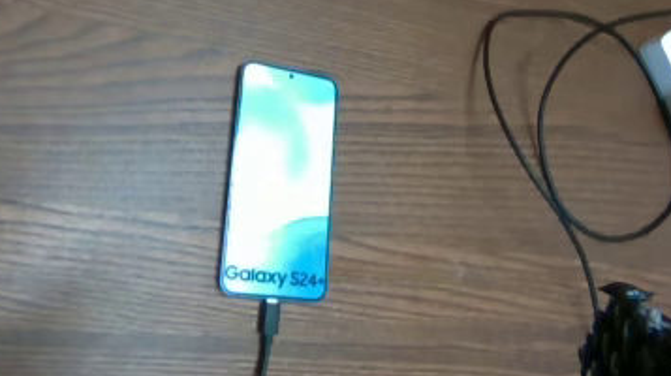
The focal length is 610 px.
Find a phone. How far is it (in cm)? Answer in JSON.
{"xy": [284, 126], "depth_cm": 42.8}
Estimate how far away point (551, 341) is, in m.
0.485
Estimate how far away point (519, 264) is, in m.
0.490
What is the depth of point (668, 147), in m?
0.589
